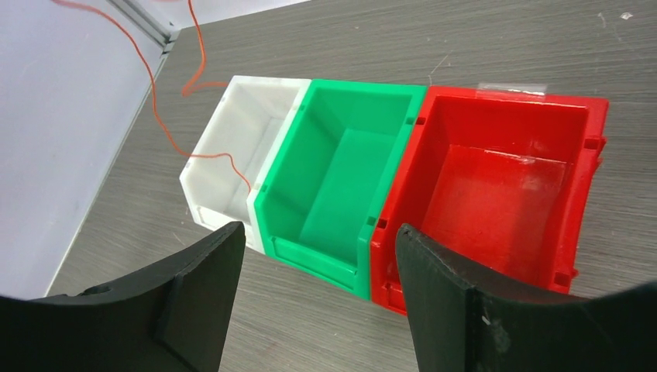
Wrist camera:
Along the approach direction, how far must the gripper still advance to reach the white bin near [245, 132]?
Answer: Roughly 0.249 meters.
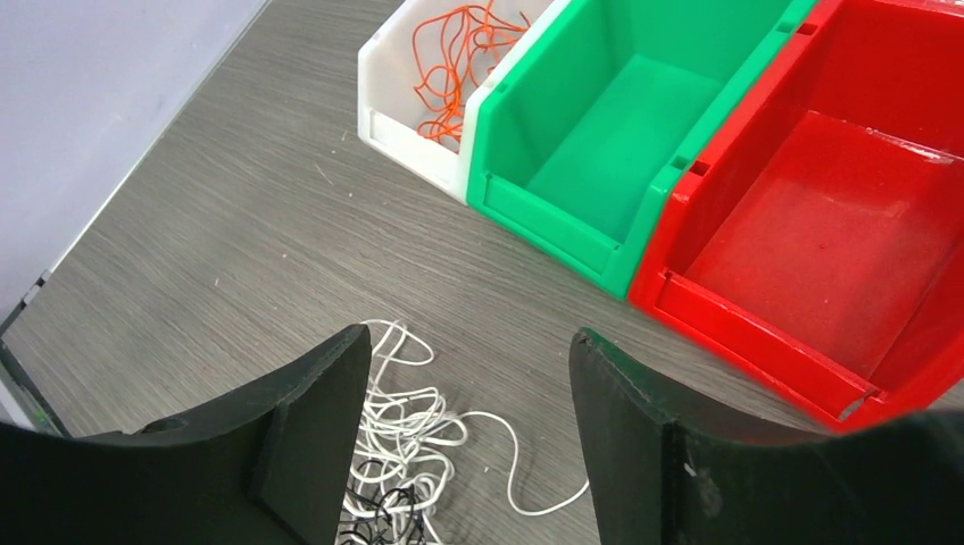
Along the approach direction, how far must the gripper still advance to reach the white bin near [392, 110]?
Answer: Roughly 0.257 meters.
